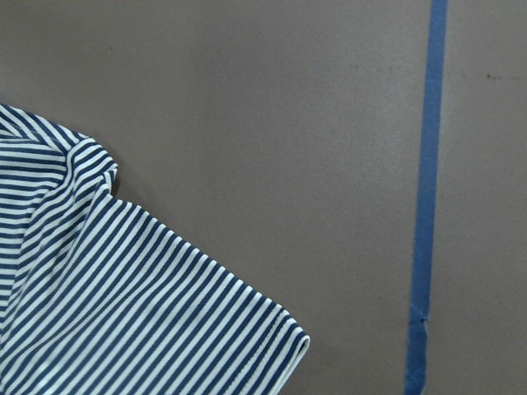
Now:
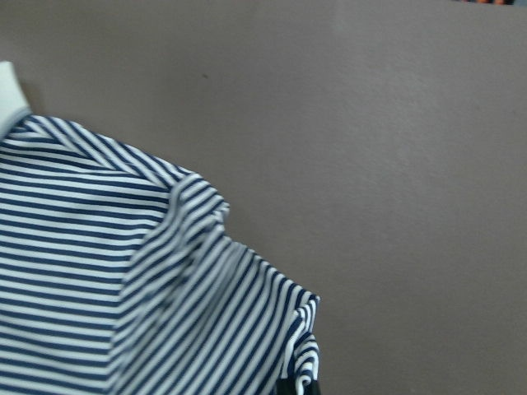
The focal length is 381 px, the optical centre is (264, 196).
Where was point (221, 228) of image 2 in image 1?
[107, 187]
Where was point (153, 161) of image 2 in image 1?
[55, 129]
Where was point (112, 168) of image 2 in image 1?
[20, 136]
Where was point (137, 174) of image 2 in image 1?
[39, 140]
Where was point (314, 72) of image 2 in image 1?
[207, 41]
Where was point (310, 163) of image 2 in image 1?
[199, 127]
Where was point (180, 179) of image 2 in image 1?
[76, 144]
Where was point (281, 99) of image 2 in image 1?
[176, 69]
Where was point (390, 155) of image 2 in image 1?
[271, 117]
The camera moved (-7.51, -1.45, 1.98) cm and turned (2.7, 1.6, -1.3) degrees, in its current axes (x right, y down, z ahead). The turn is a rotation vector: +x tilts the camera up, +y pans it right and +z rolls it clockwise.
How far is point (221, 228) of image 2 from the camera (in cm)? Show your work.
Match in image 1: (107, 187)
Lens distortion: small
With the camera's turn undone = (107, 187) rotated by (-2.7, -1.6, 1.3) degrees = (94, 201)
Shift in x = 94 - 221 = -127 px
Pixels from centre = 94 - 264 = -170 px
Depth = (focal length * move right - pixels from centre * move ahead) / shift = (381 * (-7.51) - (-170) * 1.98) / (-127) = (-2861.31 - (-336.6)) / (-127) = -2524.71 / (-127) = 19.9 cm
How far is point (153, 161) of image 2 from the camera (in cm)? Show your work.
Match in image 1: (55, 129)
Lens distortion: small
With the camera's turn undone = (55, 129) rotated by (-2.7, -1.6, 1.3) degrees = (44, 142)
Shift in x = 44 - 153 = -109 px
Pixels from centre = 44 - 264 = -220 px
Depth = (focal length * move right - pixels from centre * move ahead) / shift = (381 * (-7.51) - (-220) * 1.98) / (-109) = (-2861.31 - (-435.6)) / (-109) = -2425.71 / (-109) = 22.3 cm
